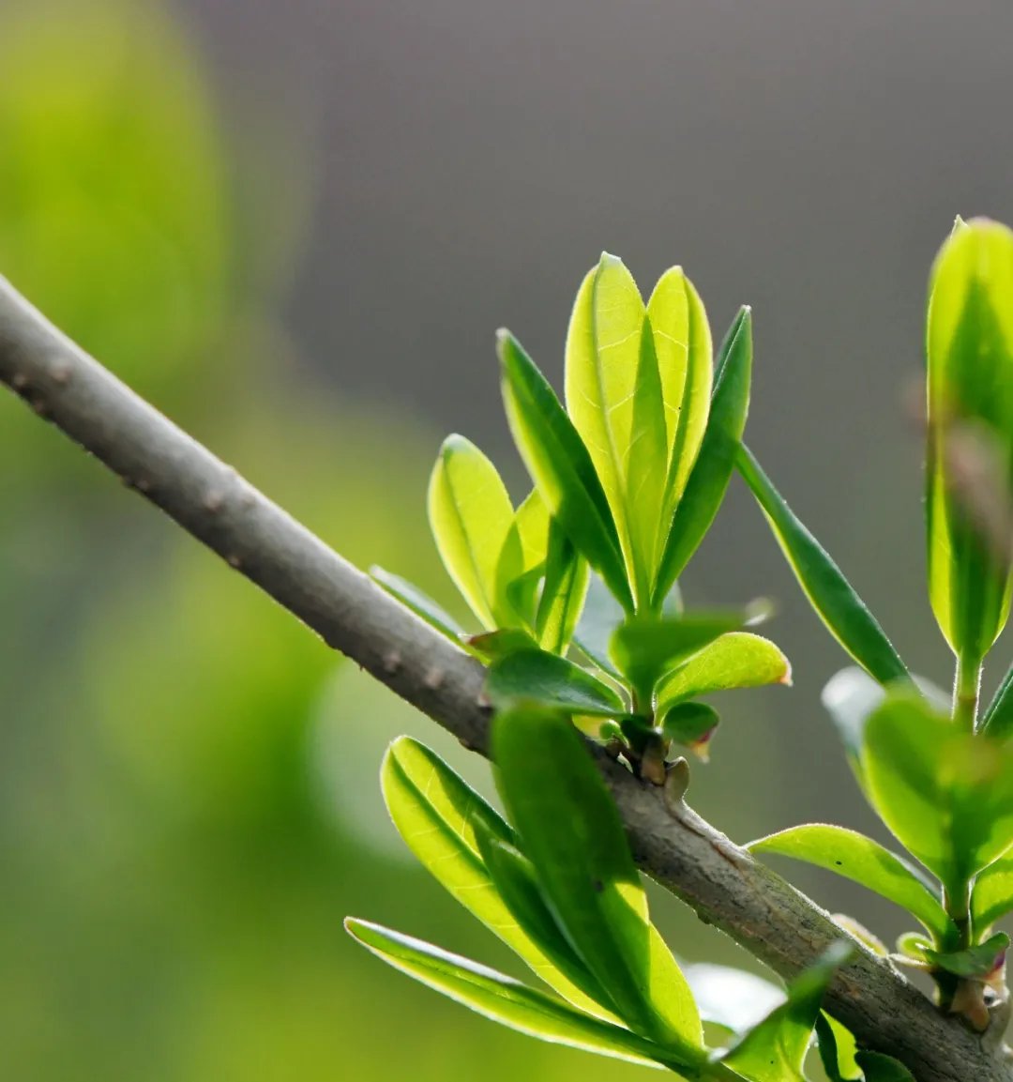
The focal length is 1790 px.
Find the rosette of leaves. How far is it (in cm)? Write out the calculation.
Position in the image: (607, 523)
Opposite edges: (589, 730), (624, 267)
Apparent size = sqrt((624 - 589)^2 + (730 - 267)^2) = 464 px
Physical size ≈ 4.2 cm
Depth = focal length * physical size / apparent size = 1790 * 4.2 / 464 = 16.2 cm
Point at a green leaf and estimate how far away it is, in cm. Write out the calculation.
Position in the image: (589, 872)
Opposite edges: (511, 709), (687, 1060)
Apparent size = sqrt((687 - 511)^2 + (1060 - 709)^2) = 393 px
Physical size ≈ 3.2 cm
Depth = focal length * physical size / apparent size = 1790 * 3.2 / 393 = 14.6 cm
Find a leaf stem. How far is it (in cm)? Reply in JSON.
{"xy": [967, 691], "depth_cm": 15.5}
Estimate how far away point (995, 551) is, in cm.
15.0
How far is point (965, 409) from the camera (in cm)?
14.7
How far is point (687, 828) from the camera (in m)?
0.155
